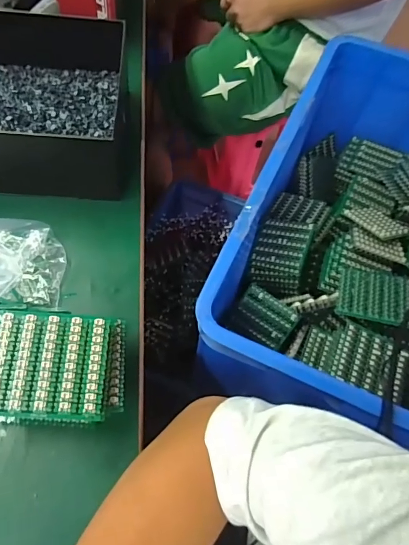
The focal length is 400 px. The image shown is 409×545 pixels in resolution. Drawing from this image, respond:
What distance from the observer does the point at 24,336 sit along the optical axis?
0.305 m

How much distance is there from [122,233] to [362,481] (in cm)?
32.1

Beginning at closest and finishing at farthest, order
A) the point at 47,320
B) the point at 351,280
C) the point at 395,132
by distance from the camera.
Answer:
the point at 47,320, the point at 351,280, the point at 395,132

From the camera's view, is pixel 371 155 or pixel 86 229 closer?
pixel 86 229

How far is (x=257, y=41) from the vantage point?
86.2cm

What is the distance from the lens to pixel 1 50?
32.06 inches

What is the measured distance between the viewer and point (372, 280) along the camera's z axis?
21.67 inches

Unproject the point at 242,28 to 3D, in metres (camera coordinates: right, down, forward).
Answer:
(0.072, -0.489, 0.874)

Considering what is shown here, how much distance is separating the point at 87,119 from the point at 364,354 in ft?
1.376

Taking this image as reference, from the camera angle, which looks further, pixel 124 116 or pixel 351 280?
pixel 351 280

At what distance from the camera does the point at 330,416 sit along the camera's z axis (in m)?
0.281

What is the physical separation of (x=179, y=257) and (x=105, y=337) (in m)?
0.518

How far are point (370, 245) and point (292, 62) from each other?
449 millimetres

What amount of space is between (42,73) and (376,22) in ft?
2.159

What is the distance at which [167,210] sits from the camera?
37.56 inches

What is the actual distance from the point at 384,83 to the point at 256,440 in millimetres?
741

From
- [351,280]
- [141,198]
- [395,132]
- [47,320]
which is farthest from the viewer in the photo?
[395,132]

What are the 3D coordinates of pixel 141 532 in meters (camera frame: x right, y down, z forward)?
(-0.041, 0.171, 0.246)

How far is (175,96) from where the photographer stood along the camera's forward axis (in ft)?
2.848

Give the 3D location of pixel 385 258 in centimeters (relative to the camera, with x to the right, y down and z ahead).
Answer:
(26.2, -1.6, 61.5)

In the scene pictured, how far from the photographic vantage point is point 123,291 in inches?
15.77

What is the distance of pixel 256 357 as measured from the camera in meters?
0.432

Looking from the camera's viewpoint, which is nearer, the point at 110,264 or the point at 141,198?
the point at 110,264
